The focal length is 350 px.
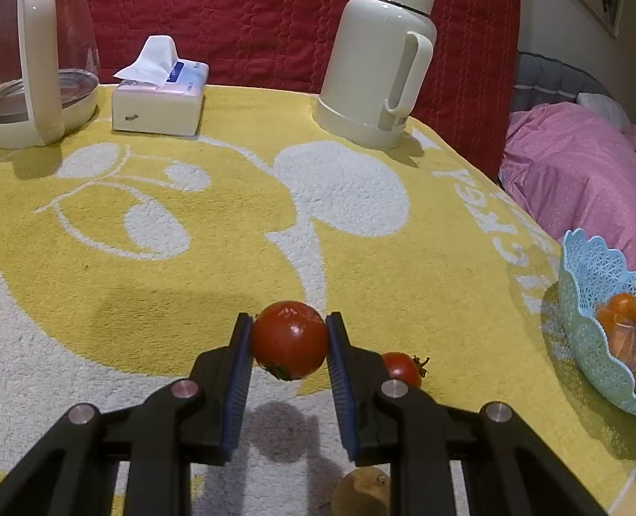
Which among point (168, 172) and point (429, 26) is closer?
point (168, 172)

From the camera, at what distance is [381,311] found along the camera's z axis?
0.733 ft

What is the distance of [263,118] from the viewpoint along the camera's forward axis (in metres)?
0.401

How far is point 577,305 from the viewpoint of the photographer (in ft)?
0.656

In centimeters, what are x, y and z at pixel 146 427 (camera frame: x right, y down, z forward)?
(-3.6, 3.8, 6.2)

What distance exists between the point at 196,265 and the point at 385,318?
0.412 ft

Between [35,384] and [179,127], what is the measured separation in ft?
0.914

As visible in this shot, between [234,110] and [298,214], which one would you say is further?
[234,110]

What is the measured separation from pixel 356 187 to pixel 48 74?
29.6 cm

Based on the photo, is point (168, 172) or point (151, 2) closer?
point (168, 172)

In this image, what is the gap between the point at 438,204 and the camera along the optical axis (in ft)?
1.146

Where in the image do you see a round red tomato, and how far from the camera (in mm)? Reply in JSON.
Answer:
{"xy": [289, 338], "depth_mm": 112}

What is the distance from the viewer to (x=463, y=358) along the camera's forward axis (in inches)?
8.25

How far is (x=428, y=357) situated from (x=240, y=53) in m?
0.818

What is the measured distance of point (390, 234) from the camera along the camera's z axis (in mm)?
288

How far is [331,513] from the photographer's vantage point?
0.124 metres

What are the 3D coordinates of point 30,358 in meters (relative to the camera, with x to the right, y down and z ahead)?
(-0.146, 0.056, 0.127)

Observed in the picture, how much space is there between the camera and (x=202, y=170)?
0.892ft

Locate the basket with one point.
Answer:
(587, 314)
